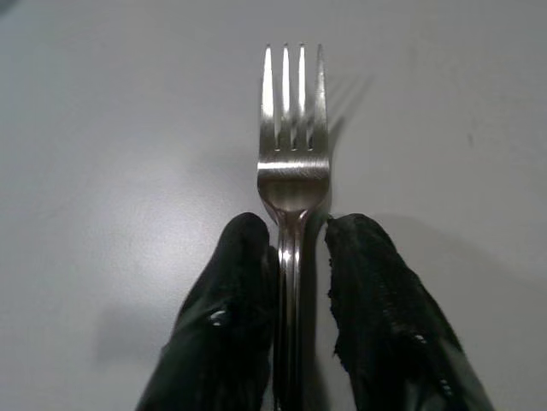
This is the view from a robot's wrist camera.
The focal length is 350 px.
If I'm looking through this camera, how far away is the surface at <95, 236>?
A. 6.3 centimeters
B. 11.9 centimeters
B. 11.9 centimeters

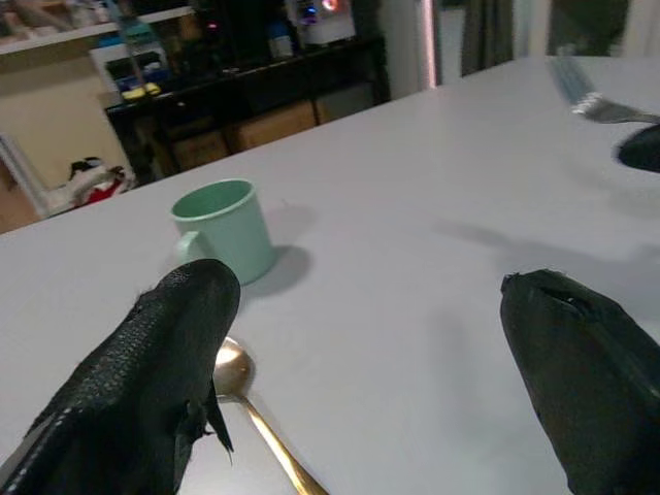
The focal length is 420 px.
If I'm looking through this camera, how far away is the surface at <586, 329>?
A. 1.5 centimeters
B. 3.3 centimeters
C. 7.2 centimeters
C. 7.2 centimeters

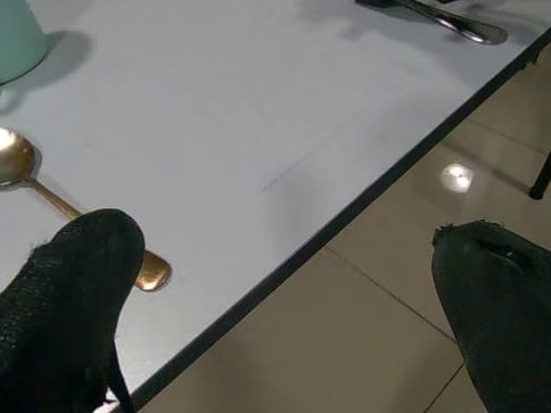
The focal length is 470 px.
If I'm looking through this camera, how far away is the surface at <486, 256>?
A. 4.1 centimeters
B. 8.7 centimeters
B. 8.7 centimeters

